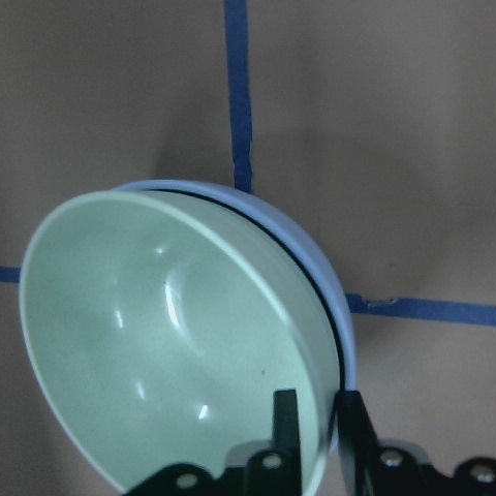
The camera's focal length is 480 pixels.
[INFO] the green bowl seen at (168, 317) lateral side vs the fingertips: Left
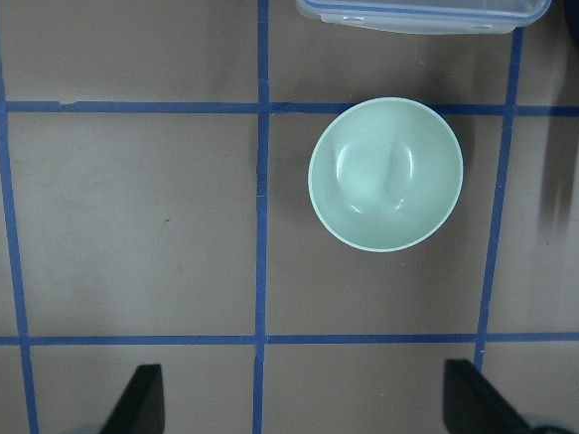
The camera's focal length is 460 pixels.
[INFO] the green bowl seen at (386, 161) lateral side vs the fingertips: Right
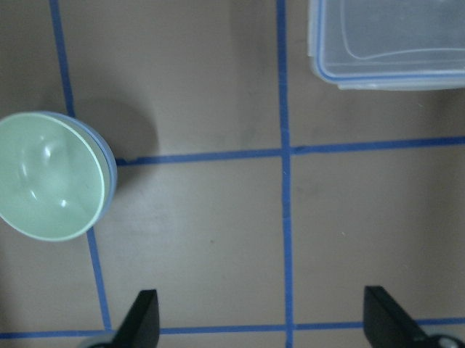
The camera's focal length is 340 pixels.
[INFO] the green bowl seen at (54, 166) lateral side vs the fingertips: Left
